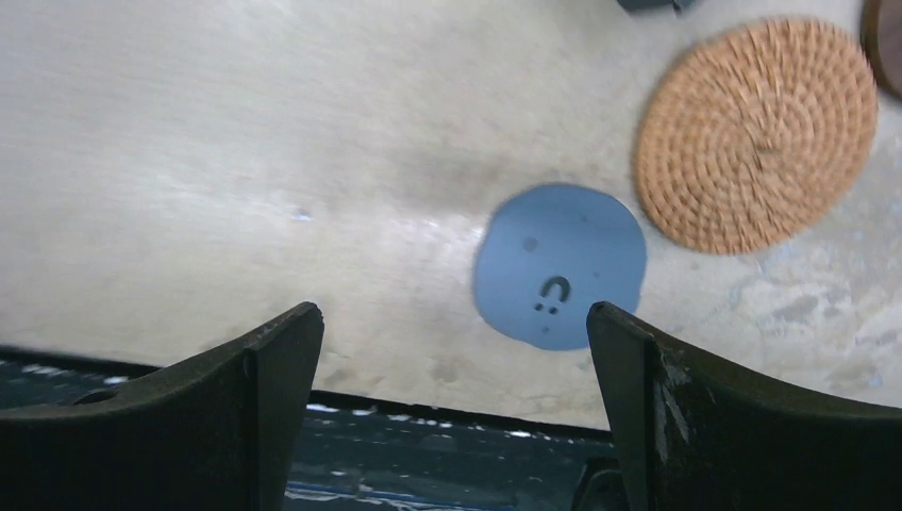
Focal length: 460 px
range to the tan woven coaster at [759, 125]:
7.4 in
the blue-grey coaster at [562, 258] physical width:
3.2 in
the blue-grey coaster at [562, 258] depth (from camera):
8.5 in
